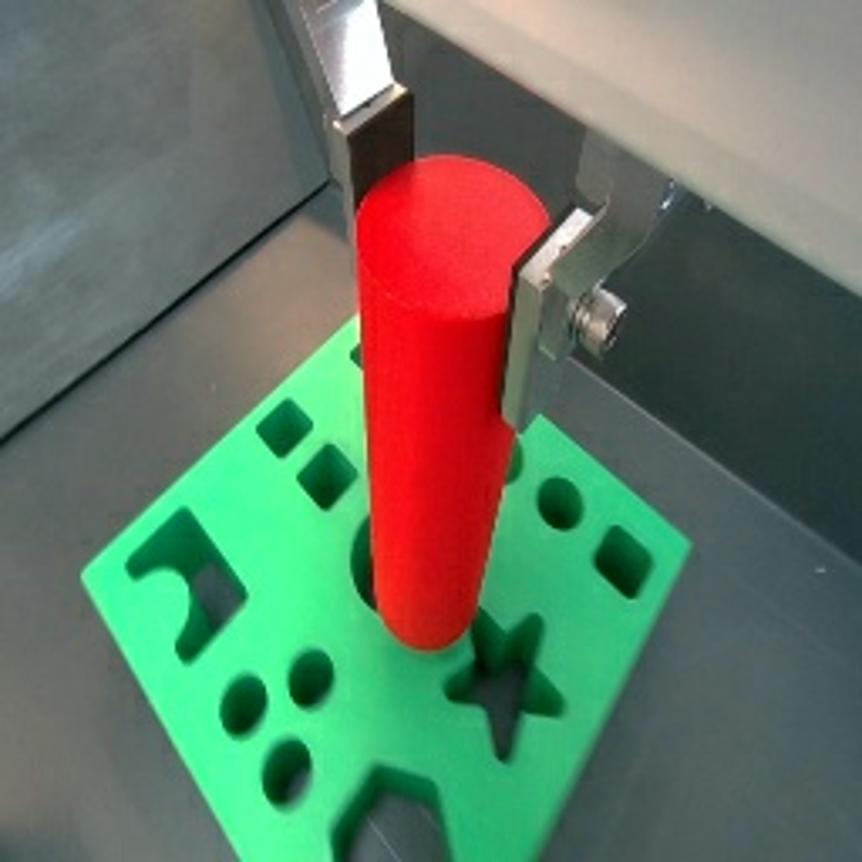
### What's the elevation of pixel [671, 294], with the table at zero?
73 mm

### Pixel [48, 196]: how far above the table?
73 mm

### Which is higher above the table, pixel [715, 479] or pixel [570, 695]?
pixel [570, 695]

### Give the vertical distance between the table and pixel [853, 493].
34 mm

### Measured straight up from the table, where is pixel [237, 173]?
35 mm

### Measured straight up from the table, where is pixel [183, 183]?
46 mm

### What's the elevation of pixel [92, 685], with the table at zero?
0 mm

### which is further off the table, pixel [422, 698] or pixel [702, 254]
pixel [702, 254]

